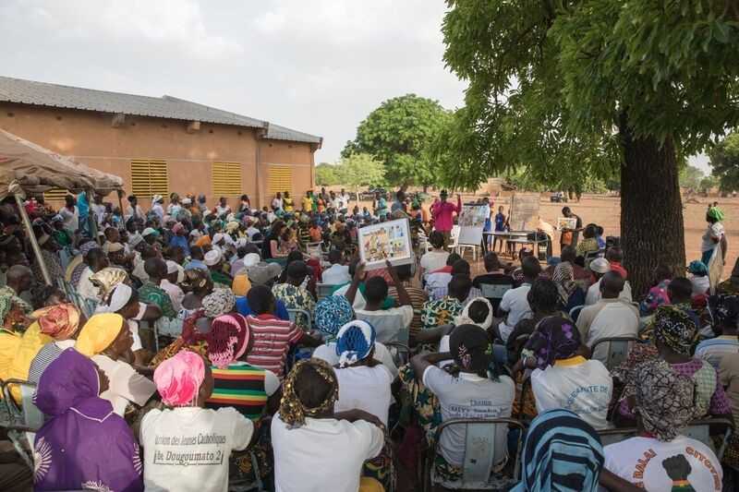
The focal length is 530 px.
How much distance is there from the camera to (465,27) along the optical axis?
7320 millimetres

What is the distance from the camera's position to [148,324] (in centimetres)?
476

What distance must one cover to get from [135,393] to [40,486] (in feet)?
2.28

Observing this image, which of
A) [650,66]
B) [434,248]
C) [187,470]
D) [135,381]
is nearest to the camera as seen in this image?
[187,470]

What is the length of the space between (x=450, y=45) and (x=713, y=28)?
15.4 feet

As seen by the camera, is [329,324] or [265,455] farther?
[329,324]

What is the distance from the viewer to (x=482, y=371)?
3061mm

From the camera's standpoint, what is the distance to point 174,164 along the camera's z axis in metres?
18.8

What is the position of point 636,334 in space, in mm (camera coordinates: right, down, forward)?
(2231, 742, 4426)

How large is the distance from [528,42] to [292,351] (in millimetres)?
5817

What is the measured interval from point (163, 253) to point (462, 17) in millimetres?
5906

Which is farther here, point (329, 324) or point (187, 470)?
point (329, 324)

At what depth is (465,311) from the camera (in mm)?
3998

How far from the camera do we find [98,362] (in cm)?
312

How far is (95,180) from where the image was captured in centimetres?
823

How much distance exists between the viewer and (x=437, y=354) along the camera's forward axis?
3492 mm

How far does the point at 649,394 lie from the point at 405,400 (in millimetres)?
2047

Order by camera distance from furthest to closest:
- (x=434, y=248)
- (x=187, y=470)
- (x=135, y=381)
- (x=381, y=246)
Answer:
(x=434, y=248)
(x=381, y=246)
(x=135, y=381)
(x=187, y=470)

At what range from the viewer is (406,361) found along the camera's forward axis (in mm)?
4535

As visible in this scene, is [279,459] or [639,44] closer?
[279,459]

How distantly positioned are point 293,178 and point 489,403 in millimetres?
21751

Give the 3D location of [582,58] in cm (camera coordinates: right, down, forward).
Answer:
(192, -169, 476)

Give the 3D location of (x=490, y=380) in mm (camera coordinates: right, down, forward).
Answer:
(707, 785, 3076)
